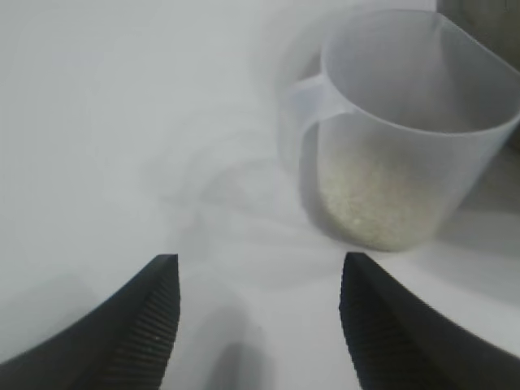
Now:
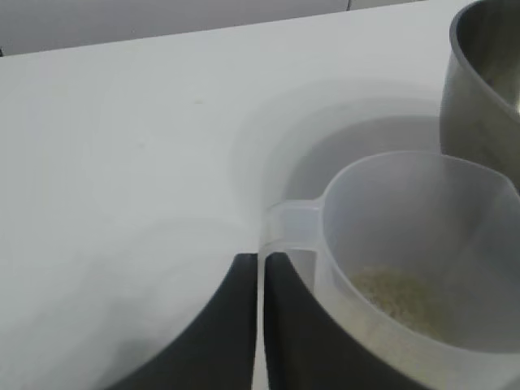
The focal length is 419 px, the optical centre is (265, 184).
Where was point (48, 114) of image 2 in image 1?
[87, 24]
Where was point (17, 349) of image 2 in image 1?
[78, 192]
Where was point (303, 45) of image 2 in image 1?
out of view
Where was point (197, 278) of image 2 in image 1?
[216, 145]
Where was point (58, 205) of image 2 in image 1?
[101, 94]
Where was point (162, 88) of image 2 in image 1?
out of view
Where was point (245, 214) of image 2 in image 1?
[258, 98]
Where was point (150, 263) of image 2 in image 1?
[177, 135]
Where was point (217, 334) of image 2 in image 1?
on the gripper
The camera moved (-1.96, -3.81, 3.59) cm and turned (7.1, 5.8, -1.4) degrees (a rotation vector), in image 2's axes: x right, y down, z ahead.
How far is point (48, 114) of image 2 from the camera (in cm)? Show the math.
Match in image 1: (87, 24)
Lens distortion: small
Corrected for the turn = (87, 24) rotated by (-7.1, -5.8, 1.4) degrees = (46, 70)
Parallax in y = 70 − 114 = -44 px
Pixels from centre = 70 − 184 = -114 px
Depth = (focal length × move down − pixels from centre × move ahead) ÷ parallax = (419 × (-3.81) − (-114) × 3.59) ÷ (-44) = (-1596.39 − (-409.26)) ÷ (-44) = -1187.13 ÷ (-44) = 27.0 cm
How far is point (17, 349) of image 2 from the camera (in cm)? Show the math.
Match in image 1: (78, 192)
Lens distortion: small
Corrected for the turn = (78, 192) rotated by (-7.1, -5.8, 1.4) degrees = (22, 241)
Parallax in y = 241 − 349 = -108 px
Pixels from centre = 241 − 184 = 57 px
Depth = (focal length × move down − pixels from centre × move ahead) ÷ parallax = (419 × (-3.81) − 57 × 3.59) ÷ (-108) = (-1596.39 − 204.63) ÷ (-108) = -1801.02 ÷ (-108) = 16.7 cm
